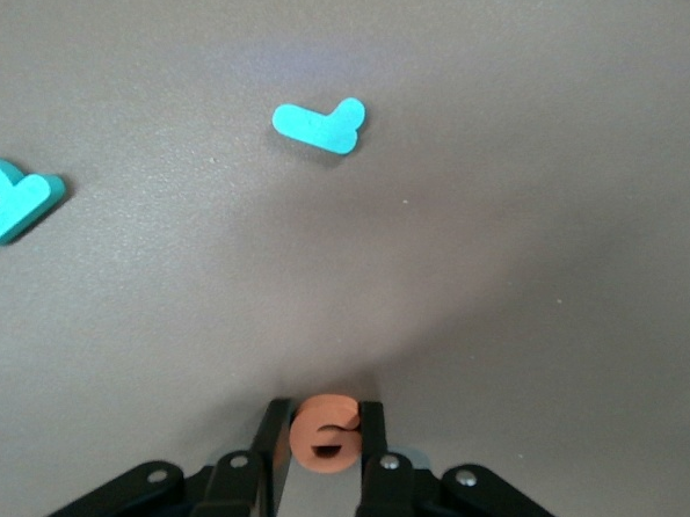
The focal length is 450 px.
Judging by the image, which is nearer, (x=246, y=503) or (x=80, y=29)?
(x=246, y=503)

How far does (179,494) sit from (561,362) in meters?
0.125

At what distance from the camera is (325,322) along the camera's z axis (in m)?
0.150

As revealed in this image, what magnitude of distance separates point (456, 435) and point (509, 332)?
41mm

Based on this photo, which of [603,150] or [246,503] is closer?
[246,503]

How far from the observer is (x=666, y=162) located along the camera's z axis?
0.141m

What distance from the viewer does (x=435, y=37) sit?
0.136 metres

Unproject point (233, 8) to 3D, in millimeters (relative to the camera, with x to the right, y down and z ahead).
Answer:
(-33, -74, 135)

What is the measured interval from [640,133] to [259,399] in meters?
0.152

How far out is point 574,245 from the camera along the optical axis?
0.477ft

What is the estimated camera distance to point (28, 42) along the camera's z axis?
137mm

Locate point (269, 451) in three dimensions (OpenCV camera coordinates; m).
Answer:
(-0.021, 0.055, 0.126)

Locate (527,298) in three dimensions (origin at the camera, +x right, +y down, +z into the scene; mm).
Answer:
(61, 13, 148)

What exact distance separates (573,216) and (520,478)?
9.5 cm

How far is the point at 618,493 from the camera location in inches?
6.26

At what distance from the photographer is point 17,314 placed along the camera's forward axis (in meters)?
0.149

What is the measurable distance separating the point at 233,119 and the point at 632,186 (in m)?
0.129

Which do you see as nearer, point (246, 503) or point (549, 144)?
point (246, 503)

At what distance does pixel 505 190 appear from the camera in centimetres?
14.3

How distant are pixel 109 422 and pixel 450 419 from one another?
11.8 cm

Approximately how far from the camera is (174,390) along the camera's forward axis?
15.3cm
